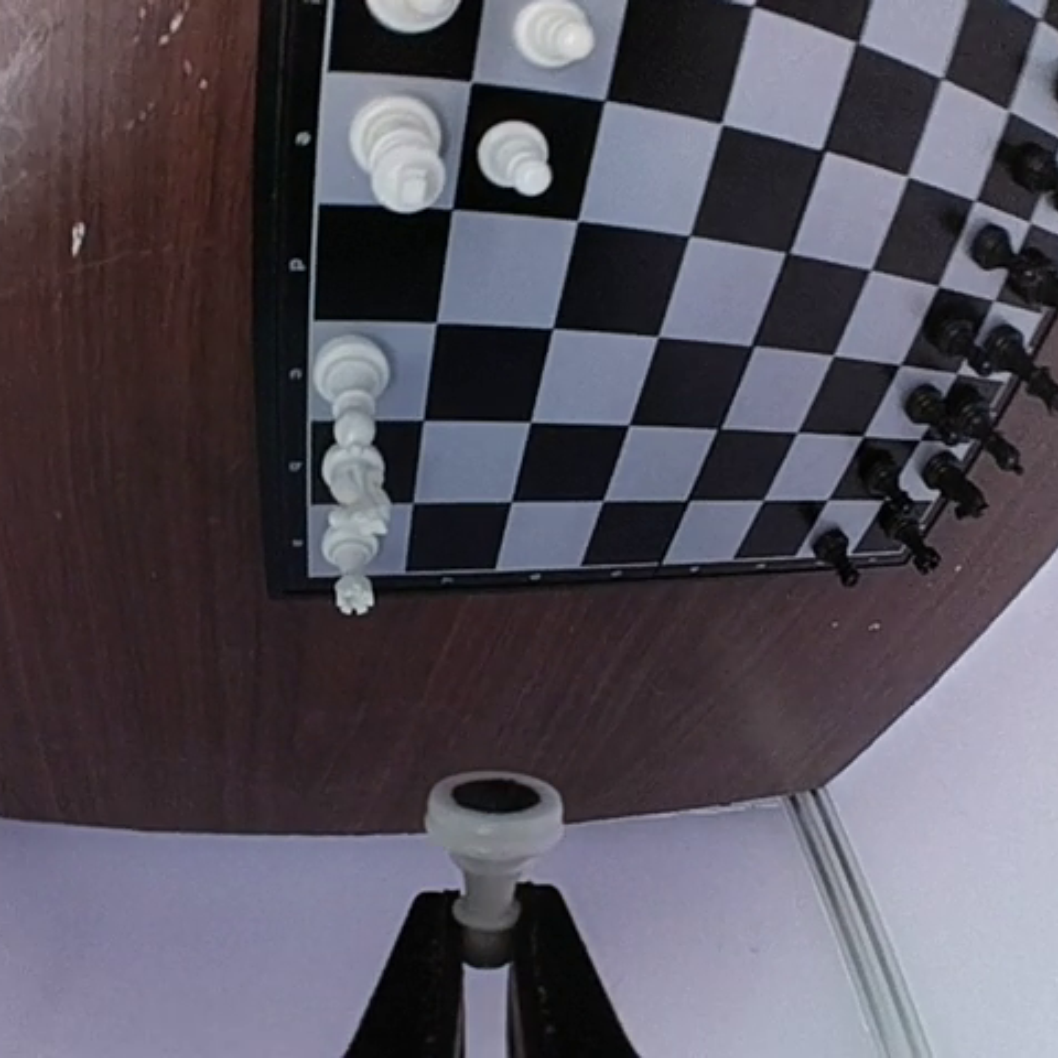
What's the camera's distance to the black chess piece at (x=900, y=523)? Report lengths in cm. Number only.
27.8
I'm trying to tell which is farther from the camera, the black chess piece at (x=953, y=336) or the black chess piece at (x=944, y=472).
black chess piece at (x=944, y=472)
